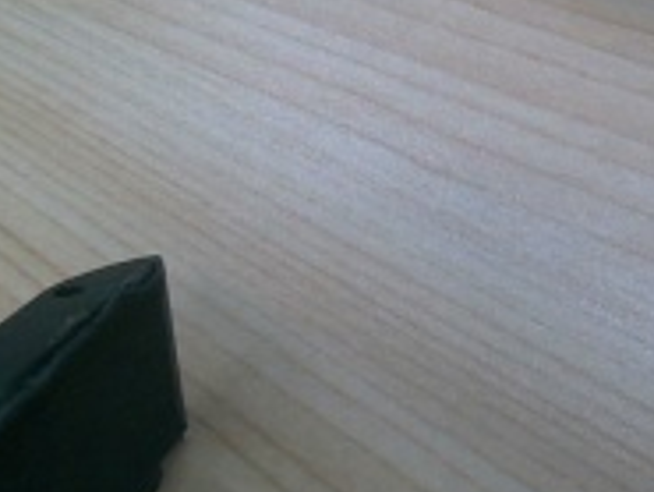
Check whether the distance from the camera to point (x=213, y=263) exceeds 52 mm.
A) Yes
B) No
A) Yes

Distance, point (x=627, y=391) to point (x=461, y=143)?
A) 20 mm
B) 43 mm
B) 43 mm

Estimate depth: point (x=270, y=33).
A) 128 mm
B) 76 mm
A) 128 mm

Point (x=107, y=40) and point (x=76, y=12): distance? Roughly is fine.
9 mm

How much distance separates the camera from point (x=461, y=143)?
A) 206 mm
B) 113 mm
B) 113 mm

